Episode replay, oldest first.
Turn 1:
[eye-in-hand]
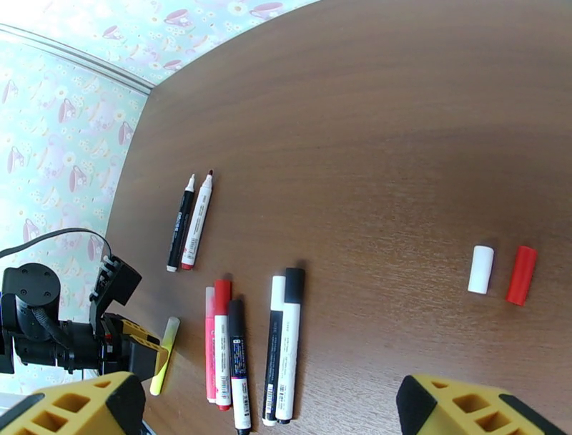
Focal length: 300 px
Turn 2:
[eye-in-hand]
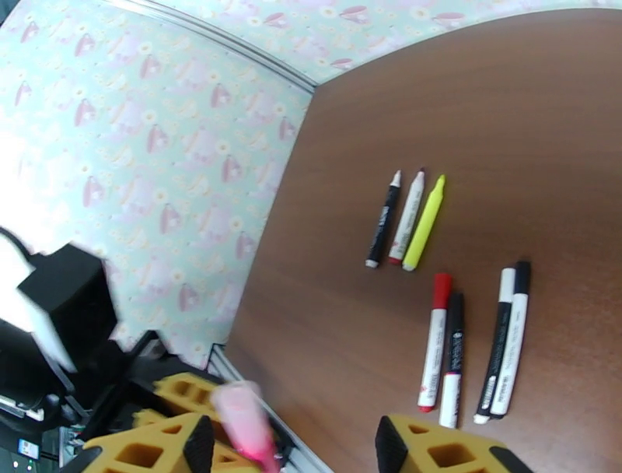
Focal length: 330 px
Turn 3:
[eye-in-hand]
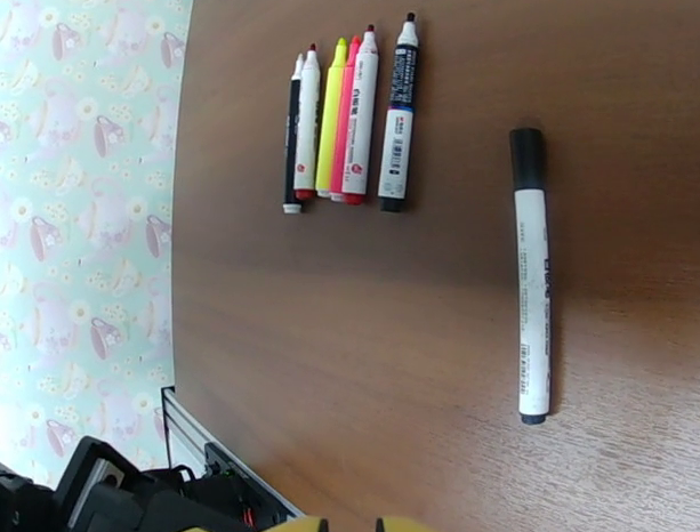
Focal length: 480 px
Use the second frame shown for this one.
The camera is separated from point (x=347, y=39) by 582 mm.
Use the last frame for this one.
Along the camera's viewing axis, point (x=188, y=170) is 621 mm out.
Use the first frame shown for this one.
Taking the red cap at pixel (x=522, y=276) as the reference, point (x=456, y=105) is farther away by 59 mm.
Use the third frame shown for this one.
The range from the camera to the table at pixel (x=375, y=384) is 325 mm.
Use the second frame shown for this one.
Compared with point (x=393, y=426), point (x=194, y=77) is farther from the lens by 578 mm.
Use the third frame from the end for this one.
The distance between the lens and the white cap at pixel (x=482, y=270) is 165 mm.
